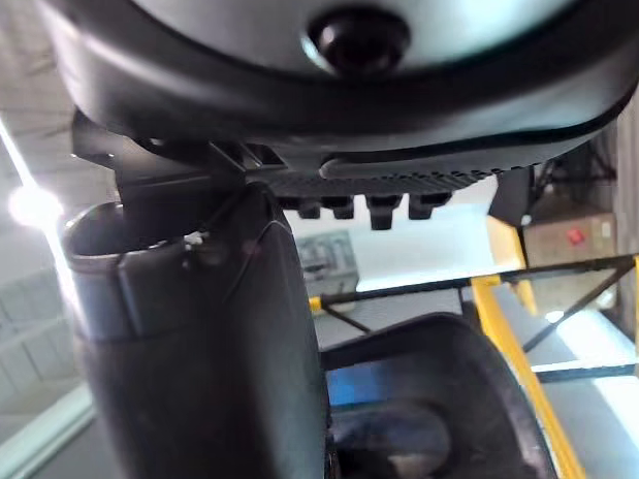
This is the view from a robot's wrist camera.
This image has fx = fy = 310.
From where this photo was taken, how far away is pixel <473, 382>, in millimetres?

182

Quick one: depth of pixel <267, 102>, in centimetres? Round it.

5

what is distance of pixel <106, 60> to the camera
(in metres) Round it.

0.05

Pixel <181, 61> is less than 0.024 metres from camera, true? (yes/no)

no

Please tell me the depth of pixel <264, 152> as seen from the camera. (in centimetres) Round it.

7

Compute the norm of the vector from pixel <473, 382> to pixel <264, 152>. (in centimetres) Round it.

18

